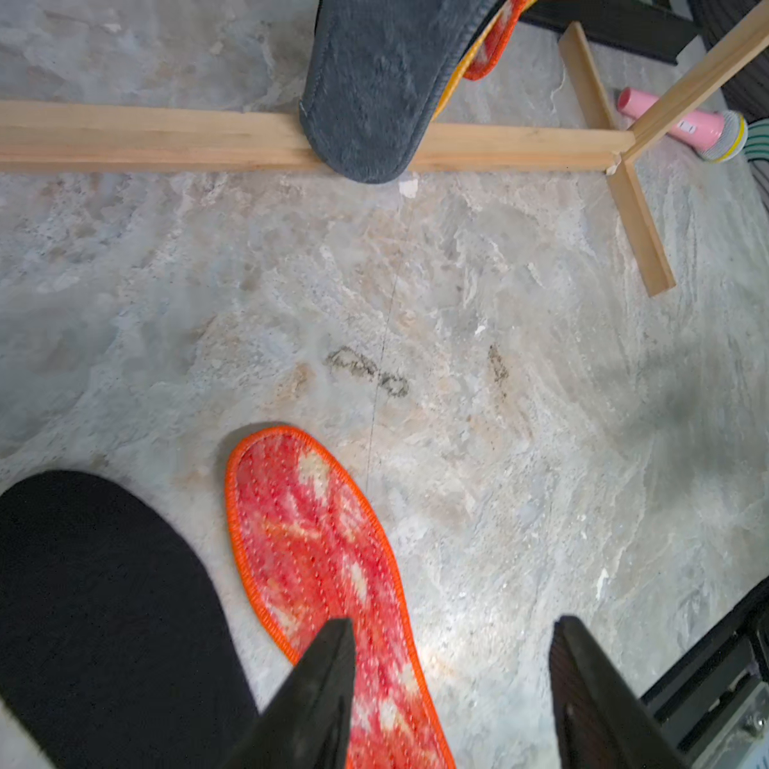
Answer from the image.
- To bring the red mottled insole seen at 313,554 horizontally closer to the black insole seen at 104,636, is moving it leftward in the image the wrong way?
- no
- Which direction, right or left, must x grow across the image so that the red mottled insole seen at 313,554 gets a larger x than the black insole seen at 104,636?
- right
